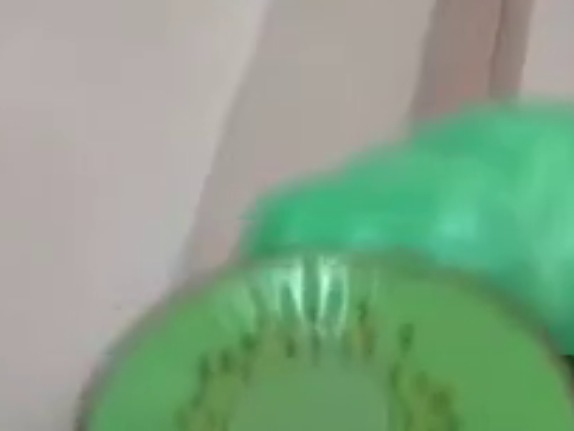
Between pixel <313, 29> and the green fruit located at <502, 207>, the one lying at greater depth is pixel <313, 29>.
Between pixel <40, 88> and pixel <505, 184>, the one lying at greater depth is pixel <40, 88>.
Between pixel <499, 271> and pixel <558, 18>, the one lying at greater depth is pixel <558, 18>.
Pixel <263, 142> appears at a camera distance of 148 millimeters.
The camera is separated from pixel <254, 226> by 136 millimeters.
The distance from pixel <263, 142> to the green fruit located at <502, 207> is 46 millimeters.
